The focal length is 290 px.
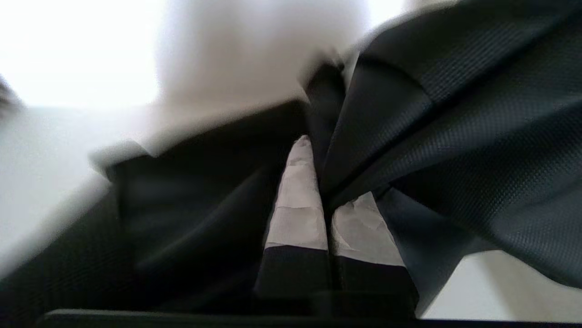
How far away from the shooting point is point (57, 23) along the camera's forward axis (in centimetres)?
31.8

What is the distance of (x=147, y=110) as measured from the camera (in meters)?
0.414

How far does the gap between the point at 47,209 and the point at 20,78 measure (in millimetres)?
167

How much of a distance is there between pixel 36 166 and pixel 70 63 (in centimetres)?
13.7

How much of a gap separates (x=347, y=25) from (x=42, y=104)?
1.353ft

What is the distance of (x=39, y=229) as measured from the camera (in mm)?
307

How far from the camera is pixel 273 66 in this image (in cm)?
40.2

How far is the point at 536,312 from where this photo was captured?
0.277 metres

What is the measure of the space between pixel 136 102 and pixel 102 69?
57 millimetres

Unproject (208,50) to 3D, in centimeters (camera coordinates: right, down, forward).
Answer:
(-10.5, -14.5, 36.9)

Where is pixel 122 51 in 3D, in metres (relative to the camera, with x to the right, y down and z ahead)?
(-0.205, -0.138, 0.352)

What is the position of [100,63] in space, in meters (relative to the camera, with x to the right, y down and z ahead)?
(-0.236, -0.125, 0.357)

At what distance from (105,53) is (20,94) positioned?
0.127 metres

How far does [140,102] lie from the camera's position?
40.4cm

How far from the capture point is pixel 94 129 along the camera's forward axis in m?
0.419

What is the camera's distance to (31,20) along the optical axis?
31.2cm

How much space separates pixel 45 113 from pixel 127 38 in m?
0.167

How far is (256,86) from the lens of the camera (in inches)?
16.52
